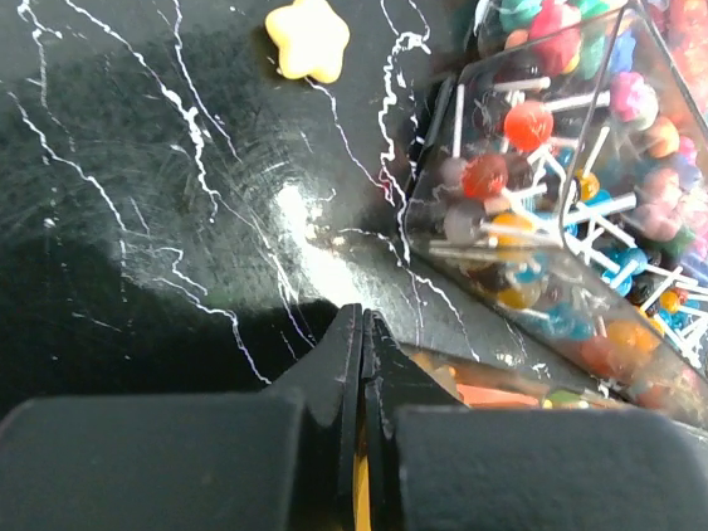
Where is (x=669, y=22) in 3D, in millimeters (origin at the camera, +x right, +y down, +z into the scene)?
(173, -134, 258)

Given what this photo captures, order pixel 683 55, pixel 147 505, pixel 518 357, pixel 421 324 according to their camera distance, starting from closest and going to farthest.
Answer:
pixel 147 505, pixel 421 324, pixel 518 357, pixel 683 55

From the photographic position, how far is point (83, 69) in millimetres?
109

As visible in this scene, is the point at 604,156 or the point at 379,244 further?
the point at 604,156

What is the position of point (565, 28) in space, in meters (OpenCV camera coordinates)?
(0.071, -0.080, 0.160)

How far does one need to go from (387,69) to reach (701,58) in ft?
0.747

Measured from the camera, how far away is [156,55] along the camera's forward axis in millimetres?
118

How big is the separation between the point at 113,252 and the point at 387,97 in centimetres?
9.6

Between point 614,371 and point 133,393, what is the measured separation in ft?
0.624

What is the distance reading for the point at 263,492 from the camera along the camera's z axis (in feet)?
0.100

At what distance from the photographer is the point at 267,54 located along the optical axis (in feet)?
0.441

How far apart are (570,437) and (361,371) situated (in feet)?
0.209

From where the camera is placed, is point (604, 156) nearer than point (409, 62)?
No

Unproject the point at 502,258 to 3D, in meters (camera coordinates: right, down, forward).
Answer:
(0.045, -0.002, 0.147)

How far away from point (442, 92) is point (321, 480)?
0.499 feet

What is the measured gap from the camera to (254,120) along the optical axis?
0.133 meters

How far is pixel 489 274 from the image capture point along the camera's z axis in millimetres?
162

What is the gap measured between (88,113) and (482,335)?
0.151m

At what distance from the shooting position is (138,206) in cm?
11.7

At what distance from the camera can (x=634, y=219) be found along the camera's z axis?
0.785 ft

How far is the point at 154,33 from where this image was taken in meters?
0.117

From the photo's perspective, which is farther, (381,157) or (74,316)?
(381,157)

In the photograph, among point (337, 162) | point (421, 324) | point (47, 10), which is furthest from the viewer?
point (421, 324)
